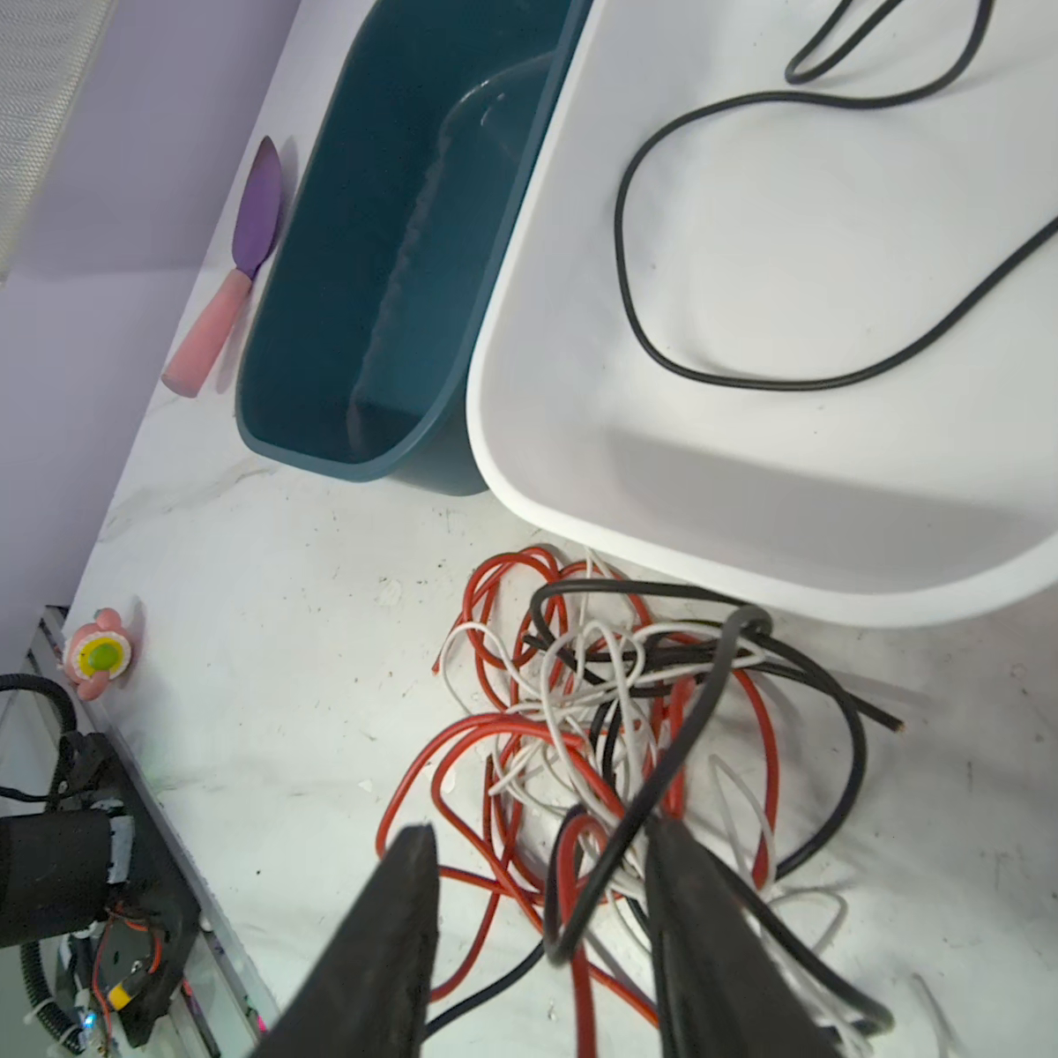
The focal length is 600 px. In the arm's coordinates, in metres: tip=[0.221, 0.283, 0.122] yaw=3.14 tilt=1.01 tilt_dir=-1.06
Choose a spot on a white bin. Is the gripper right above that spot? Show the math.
White bin: at (797, 587)
Where the gripper would land: (749, 805)
Gap right in the image ≈ 0.037 m
Gap up in the image ≈ 0.042 m
Image right, in the arm's axes = (cos(yaw), sin(yaw)) = (cos(3.14), sin(3.14)) = (-1.000, 0.002)
Image up, in the arm's axes = (-sin(yaw), cos(yaw)) = (-0.002, -1.000)
Move = gap right · image right + gap up · image up = 0.037 · (-1.000, 0.002) + 0.042 · (-0.002, -1.000) = (-0.037, -0.042) m
Goal = tip + move = (0.221, 0.283) + (-0.037, -0.042) = (0.184, 0.241) m
Length of the move = √((-0.037)² + (-0.042)²) = 0.056 m
Lined up (within 0.02 m)? 0.056 ≥ 0.02, so no
